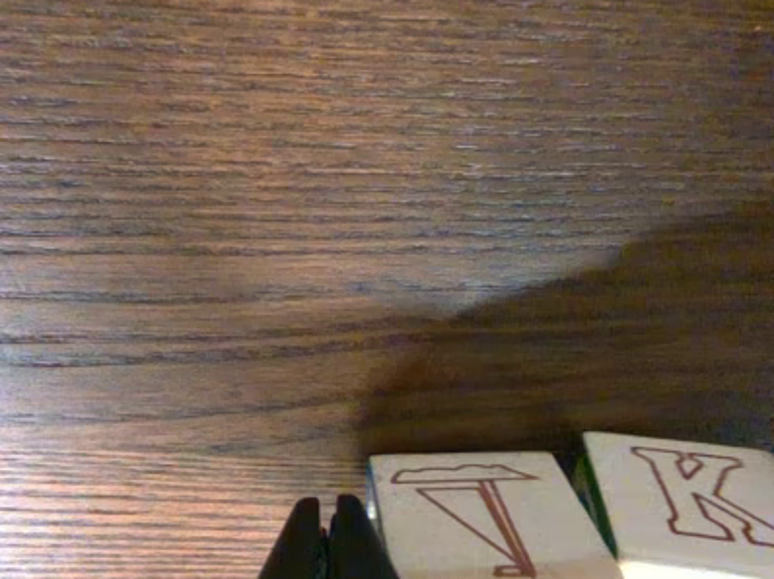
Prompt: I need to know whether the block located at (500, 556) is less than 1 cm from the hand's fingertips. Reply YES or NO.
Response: NO

